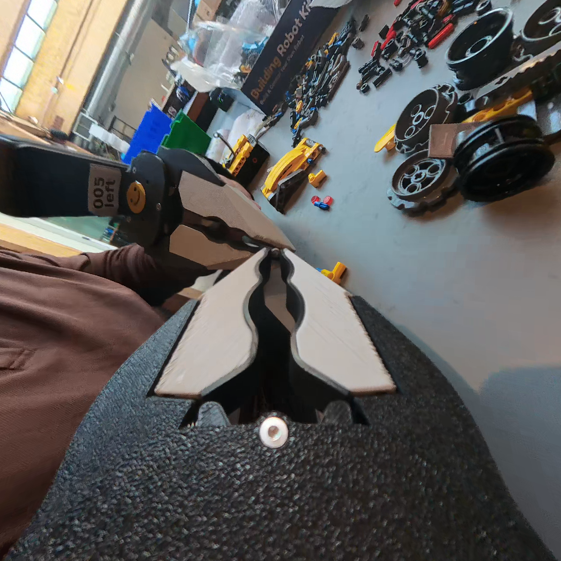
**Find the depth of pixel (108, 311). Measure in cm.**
Roughly 30.9 cm.

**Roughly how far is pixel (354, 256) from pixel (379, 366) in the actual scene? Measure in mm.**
Best guess: 114 mm.

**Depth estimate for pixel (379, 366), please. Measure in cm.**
Close to 7.1 cm.

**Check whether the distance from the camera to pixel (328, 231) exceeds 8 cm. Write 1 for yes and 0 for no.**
1

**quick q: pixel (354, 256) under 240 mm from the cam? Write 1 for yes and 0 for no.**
1

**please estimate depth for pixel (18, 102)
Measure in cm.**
Depth: 423.8 cm.

